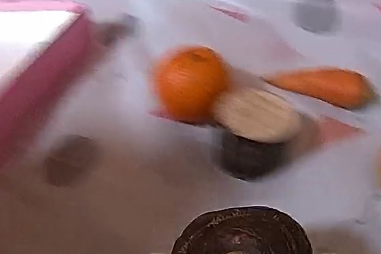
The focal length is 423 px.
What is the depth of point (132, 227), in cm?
17.4
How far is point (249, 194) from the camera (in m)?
0.19
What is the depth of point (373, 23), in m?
0.26
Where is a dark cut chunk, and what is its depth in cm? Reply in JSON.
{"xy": [258, 131], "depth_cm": 18.1}
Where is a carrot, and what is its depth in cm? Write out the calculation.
Position in the image: (323, 83)
Opposite edges: (277, 73), (373, 95)
Span in pixels = sqrt((373 - 277)**2 + (95 - 73)**2) = 98 px
Actual span ~ 5.6 cm
Distance from the camera = focal length * actual span / span in pixels = 423 * 5.6 / 98 = 24.2 cm
